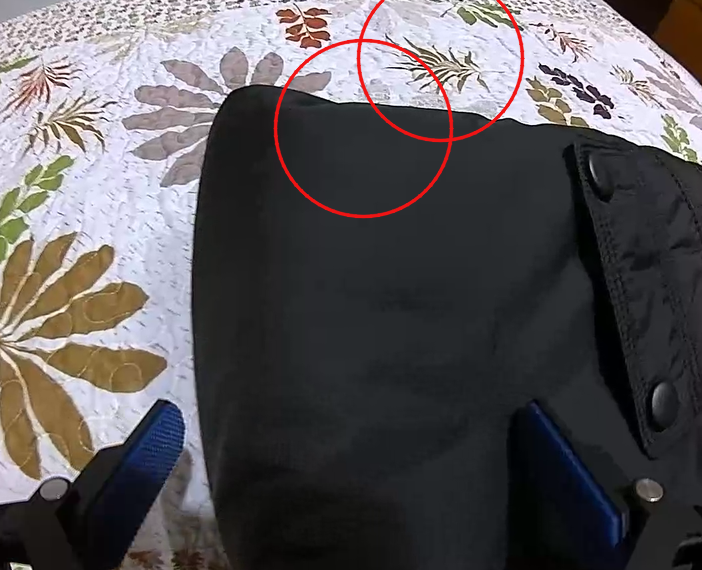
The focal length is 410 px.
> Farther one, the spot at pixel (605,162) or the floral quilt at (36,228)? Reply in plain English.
The farther one is the floral quilt at (36,228).
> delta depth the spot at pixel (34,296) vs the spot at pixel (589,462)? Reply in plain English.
10.0 centimetres farther.
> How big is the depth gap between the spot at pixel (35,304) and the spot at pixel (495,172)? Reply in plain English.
Looks like 4.7 centimetres.
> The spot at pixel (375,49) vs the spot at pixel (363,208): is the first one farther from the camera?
Yes.
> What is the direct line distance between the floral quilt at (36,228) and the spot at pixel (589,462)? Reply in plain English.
Around 28.7 centimetres, point to point.
